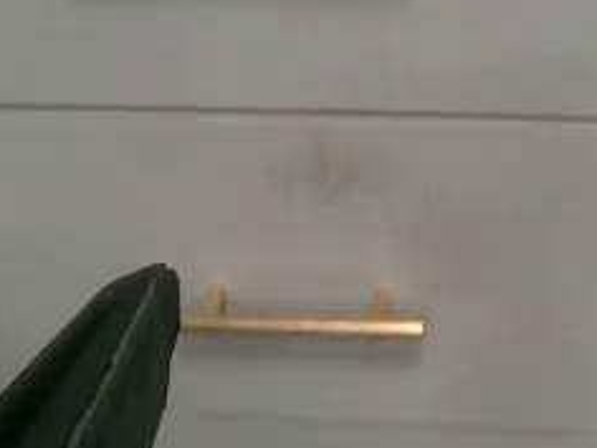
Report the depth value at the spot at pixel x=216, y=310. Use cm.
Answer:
approximately 48.5 cm
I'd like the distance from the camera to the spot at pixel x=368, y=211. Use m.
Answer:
approximately 0.435 m
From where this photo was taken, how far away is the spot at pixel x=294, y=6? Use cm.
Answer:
approximately 37.4 cm
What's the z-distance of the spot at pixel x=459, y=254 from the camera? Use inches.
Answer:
approximately 17.5 in
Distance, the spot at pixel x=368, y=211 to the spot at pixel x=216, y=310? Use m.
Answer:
approximately 0.112 m
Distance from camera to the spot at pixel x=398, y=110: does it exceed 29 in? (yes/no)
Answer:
no
